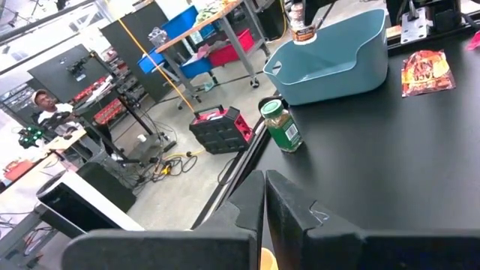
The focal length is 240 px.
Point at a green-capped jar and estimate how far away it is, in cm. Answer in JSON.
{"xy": [280, 124], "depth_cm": 47.3}
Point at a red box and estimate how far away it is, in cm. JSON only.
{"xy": [223, 55], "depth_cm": 336.0}
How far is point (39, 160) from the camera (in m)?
2.368
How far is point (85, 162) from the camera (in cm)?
261.8
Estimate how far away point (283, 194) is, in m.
0.079
